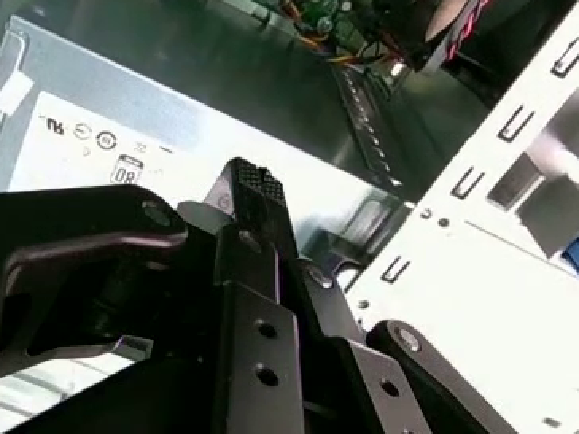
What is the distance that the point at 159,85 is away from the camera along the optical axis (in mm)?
195

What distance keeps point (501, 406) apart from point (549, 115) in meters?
0.38

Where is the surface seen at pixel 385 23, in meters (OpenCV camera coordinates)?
(0.036, -0.073, 0.249)

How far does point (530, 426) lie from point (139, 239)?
502 mm

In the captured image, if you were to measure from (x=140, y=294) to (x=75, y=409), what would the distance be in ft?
0.12

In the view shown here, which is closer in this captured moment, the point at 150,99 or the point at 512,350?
the point at 150,99

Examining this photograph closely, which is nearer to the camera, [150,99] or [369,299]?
[150,99]

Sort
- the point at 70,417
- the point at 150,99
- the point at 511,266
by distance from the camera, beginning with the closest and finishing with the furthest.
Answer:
the point at 70,417
the point at 150,99
the point at 511,266

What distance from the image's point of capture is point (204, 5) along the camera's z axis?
11.71 inches

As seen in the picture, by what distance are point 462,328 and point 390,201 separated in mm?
276

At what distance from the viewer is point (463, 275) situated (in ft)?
1.45

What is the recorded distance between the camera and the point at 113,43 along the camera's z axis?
0.20 m

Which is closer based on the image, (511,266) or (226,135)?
(226,135)

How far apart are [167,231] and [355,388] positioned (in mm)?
44

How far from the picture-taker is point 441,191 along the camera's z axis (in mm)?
203

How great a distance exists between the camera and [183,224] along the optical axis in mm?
119

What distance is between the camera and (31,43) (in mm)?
185

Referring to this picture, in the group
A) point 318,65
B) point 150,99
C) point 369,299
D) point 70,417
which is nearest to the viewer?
point 70,417

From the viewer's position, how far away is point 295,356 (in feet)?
0.30

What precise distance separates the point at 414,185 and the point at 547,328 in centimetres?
29.1

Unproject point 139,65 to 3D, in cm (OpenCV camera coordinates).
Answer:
(-4.8, -4.8, 19.7)

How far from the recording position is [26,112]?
19.5cm

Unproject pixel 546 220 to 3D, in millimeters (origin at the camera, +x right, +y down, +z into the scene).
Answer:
(151, 2, 396)
